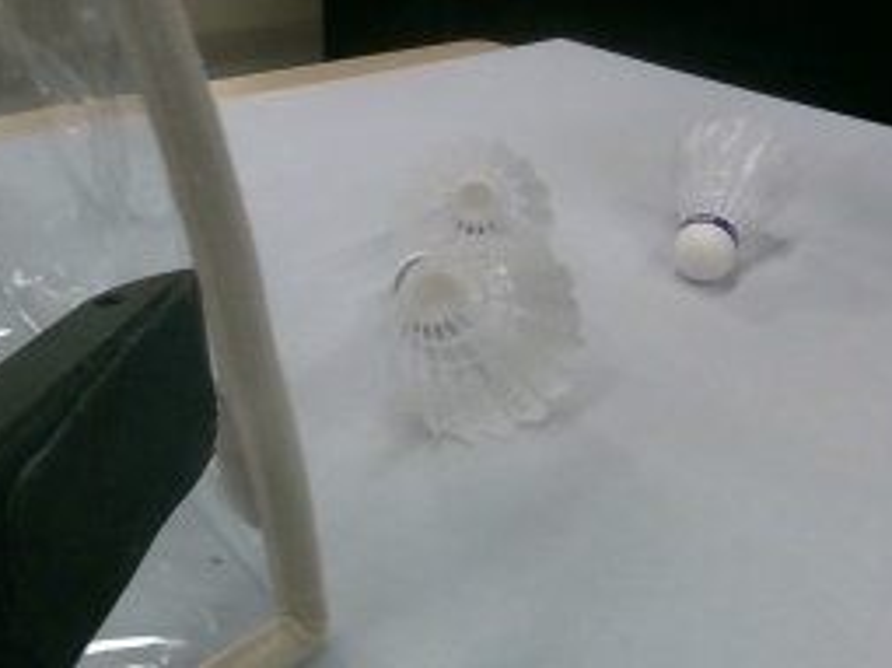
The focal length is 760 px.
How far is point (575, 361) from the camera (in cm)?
26.8
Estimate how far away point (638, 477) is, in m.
0.220
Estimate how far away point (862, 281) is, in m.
0.344
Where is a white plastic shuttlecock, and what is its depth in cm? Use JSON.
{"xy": [732, 159], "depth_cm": 34.6}
